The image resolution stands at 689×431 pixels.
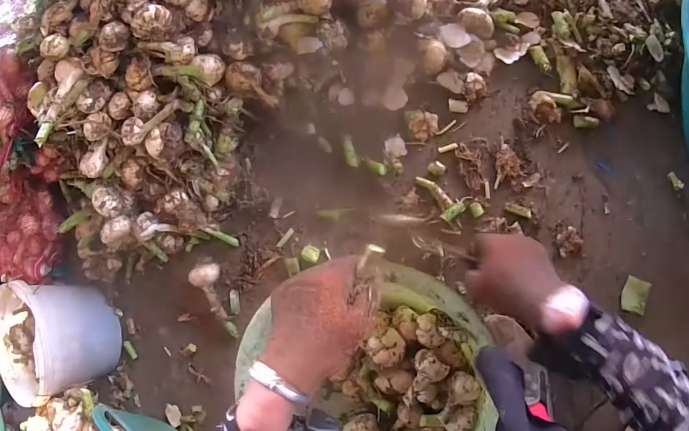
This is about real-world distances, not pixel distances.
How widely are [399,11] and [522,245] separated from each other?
1.207ft

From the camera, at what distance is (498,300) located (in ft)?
1.138

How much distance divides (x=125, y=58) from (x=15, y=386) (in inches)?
26.21

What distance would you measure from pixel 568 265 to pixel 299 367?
40.8 cm

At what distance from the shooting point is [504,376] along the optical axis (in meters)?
0.285

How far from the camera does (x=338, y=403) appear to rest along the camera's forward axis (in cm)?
53.8

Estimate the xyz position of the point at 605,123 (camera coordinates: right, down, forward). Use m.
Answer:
(0.390, -0.157, 0.475)

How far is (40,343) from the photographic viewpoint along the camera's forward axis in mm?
486

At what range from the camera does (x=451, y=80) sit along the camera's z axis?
1.792ft

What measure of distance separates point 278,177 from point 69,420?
0.551 m

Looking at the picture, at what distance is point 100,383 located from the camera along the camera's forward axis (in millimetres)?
713

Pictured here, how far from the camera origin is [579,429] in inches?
17.23

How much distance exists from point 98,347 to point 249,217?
439 millimetres

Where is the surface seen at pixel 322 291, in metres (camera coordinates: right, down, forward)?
(-0.018, 0.060, 0.301)

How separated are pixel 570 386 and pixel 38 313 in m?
0.876

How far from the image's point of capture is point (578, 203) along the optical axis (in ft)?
1.584

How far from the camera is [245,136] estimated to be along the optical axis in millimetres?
642

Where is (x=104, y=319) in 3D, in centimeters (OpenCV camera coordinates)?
(-51.1, 20.0, 67.7)
